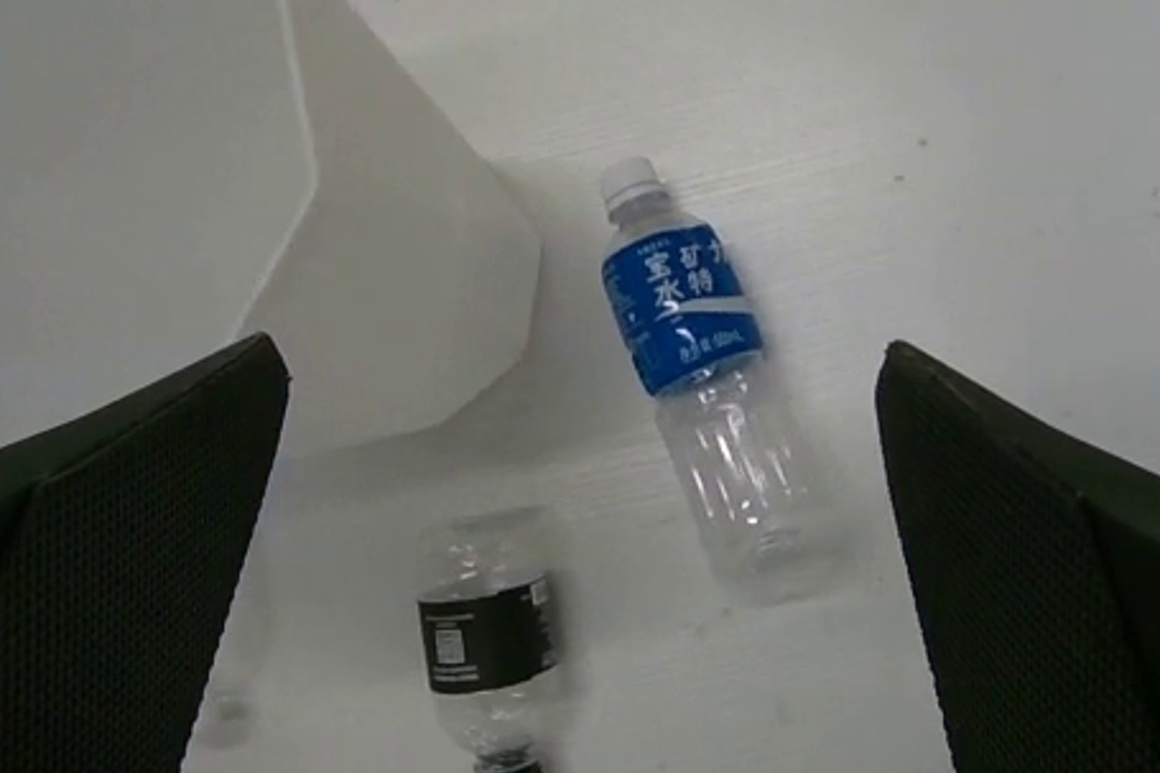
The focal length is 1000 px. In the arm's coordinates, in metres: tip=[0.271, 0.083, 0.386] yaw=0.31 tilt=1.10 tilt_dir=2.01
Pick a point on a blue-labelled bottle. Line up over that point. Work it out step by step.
Blue-labelled bottle: pixel (689, 327)
Where the gripper would land: (787, 429)
Gap right in the image ≈ -0.039 m
Gap up in the image ≈ 0.044 m
Image right, in the arm's axes = (cos(yaw), sin(yaw)) = (cos(0.31), sin(0.31)) = (0.952, 0.305)
Image up, in the arm's axes = (-sin(yaw), cos(yaw)) = (-0.305, 0.952)
Move = gap right × image right + gap up × image up = -0.039 × (0.952, 0.305) + 0.044 × (-0.305, 0.952) = (-0.051, 0.030) m
Target = tip + move = (0.271, 0.083) + (-0.051, 0.030) = (0.220, 0.113) m
Length of the move = √((-0.051)² + 0.030²) = 0.059 m
Lined up before the move (within 0.02 m)? 0.059 ≥ 0.02, so no
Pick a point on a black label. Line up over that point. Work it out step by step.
Black label: pixel (485, 644)
Where the gripper would land: (787, 429)
Gap right in the image ≈ -0.136 m
Gap up in the image ≈ -0.101 m
Image right, in the arm's axes = (cos(yaw), sin(yaw)) = (cos(0.31), sin(0.31)) = (0.952, 0.305)
Image up, in the arm's axes = (-sin(yaw), cos(yaw)) = (-0.305, 0.952)
Move = gap right × image right + gap up × image up = -0.136 × (0.952, 0.305) + (-0.101) × (-0.305, 0.952) = (-0.099, -0.138) m
Target = tip + move = (0.271, 0.083) + (-0.099, -0.138) = (0.172, -0.055) m
Length of the move = √((-0.099)² + (-0.138)²) = 0.170 m
Lined up before the move (within 0.02 m)? 0.170 ≥ 0.02, so no
